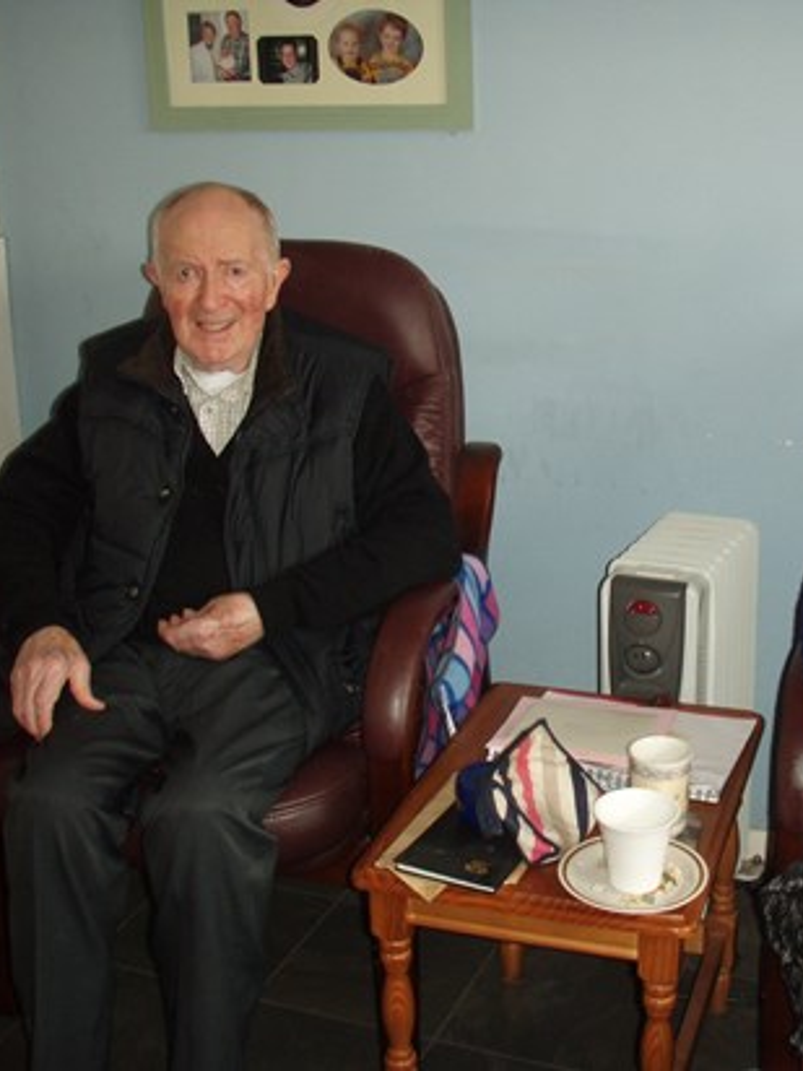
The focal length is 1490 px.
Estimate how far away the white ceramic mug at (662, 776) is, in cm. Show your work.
Endpoints: (683, 739), (675, 834)
Actual size: about 11.7 cm
Size in pixels = sqrt((683 - 675)^2 + (834 - 739)^2) = 95 px
Depth = focal length * actual size / size in pixels = 1490 * 11.7 / 95 = 183.5 cm
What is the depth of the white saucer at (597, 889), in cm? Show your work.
Endpoints: (556, 871), (710, 877)
Actual size: about 17.7 cm
Size in pixels = sqrt((710 - 556)^2 + (877 - 871)^2) = 154 px
Depth = focal length * actual size / size in pixels = 1490 * 17.7 / 154 = 171.3 cm
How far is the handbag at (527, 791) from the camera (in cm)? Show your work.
Endpoints: (495, 753), (566, 852)
Actual size: about 14.6 cm
Size in pixels = sqrt((566 - 495)^2 + (852 - 753)^2) = 122 px
Depth = focal length * actual size / size in pixels = 1490 * 14.6 / 122 = 178.3 cm
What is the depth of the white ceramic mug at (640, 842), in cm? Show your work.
Endpoints: (633, 787), (633, 897)
Actual size: about 12.4 cm
Size in pixels = 897 - 787 = 110 px
Depth = focal length * actual size / size in pixels = 1490 * 12.4 / 110 = 168.0 cm
